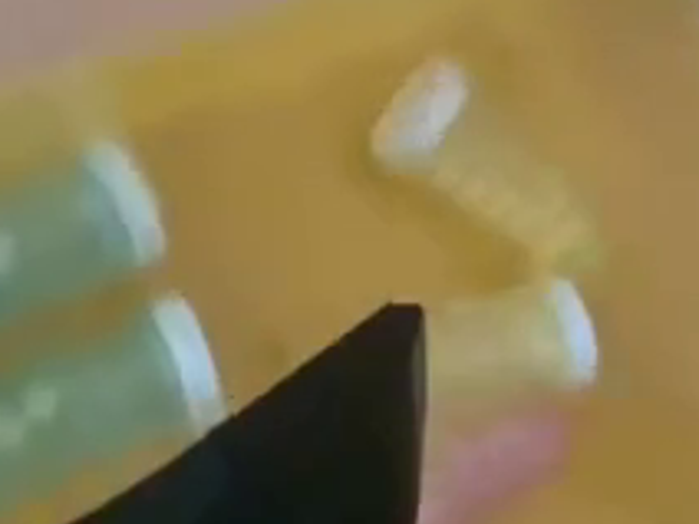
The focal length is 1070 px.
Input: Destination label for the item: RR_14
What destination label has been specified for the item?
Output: The specified destination label is RR_14.
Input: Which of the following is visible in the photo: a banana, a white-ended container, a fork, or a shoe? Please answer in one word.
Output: Container
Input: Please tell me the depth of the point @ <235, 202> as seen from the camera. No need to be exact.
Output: Approx. 25 centimeters.
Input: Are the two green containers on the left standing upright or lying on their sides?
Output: The two green containers are lying on their sides.
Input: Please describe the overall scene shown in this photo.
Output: Several small translucent containers with white ends rest on a yellowish-orange surface, with greenish ones on the left and pale yellowish ones on the right. A dark, pointed shape extends into view from the bottom edge, and a blurry pink area appears to its right. The image is rather blurry overall.
